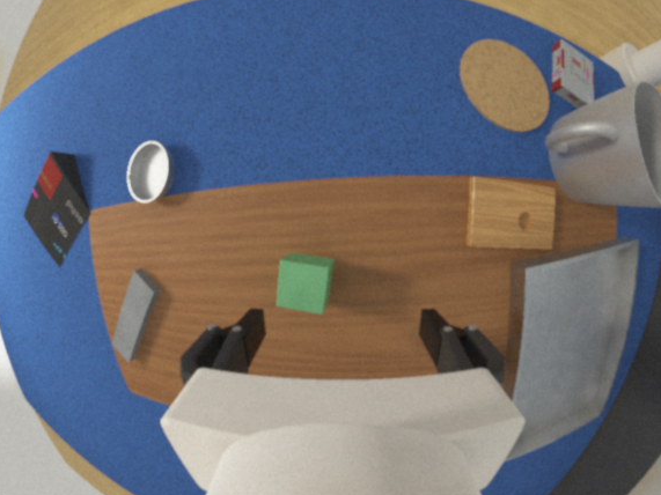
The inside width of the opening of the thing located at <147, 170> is 5.5cm.
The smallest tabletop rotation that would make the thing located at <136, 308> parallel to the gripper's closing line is 53 deg.
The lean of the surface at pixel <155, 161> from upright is 90 deg.
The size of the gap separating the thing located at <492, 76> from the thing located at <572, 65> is 0.9cm.
